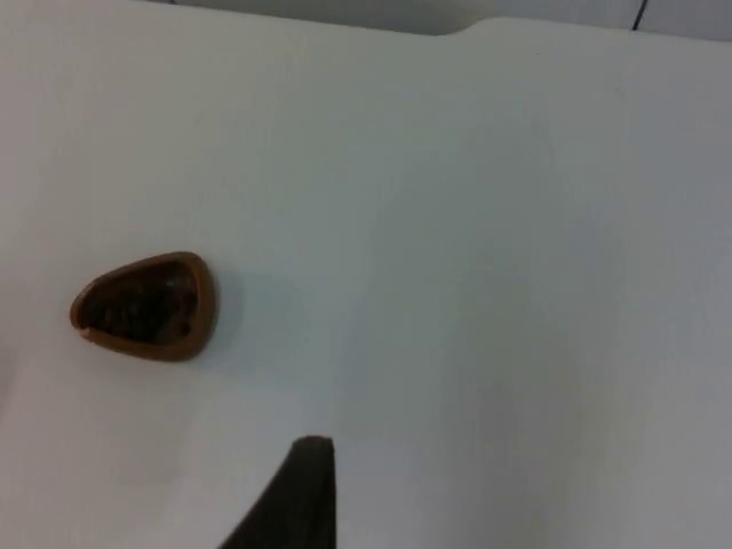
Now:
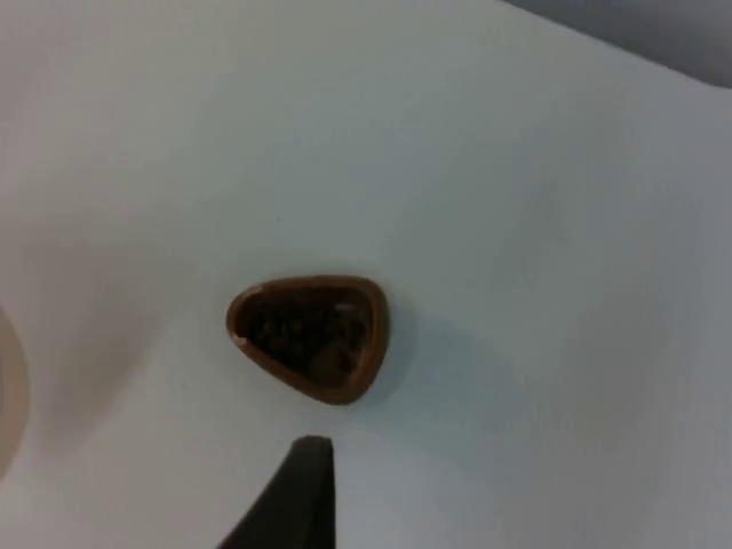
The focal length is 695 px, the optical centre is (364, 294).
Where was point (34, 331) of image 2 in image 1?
out of view
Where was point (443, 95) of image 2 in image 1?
[226, 105]
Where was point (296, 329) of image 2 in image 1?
[135, 311]
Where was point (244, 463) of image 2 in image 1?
[113, 435]
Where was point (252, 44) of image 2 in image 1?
[56, 104]
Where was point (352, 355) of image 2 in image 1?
[189, 319]
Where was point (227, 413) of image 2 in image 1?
[89, 399]
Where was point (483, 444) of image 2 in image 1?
[316, 361]
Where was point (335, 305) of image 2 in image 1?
[166, 284]
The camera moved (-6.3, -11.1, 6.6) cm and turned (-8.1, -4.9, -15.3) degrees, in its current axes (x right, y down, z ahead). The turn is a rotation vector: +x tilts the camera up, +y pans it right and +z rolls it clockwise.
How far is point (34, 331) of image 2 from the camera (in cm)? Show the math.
Match in image 1: out of view, so can't triangulate
Estimated depth ≈ 42.6 cm
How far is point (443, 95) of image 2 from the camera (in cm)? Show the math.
Match in image 1: (226, 105)
Lens distortion: small
With the camera's turn undone = (226, 105) rotated by (8.1, 4.9, 15.3) degrees = (351, -26)
Disparity in y = -26 − 95 = -121 px
Pixels from centre = -26 − 294 = -320 px
Depth = (focal length × move down − pixels from centre × move ahead) ÷ disparity = (695 × (-11.1) − (-320) × 6.6) ÷ (-121) = (-7714.5 − (-2112)) ÷ (-121) = -5602.5 ÷ (-121) = 46.3 cm
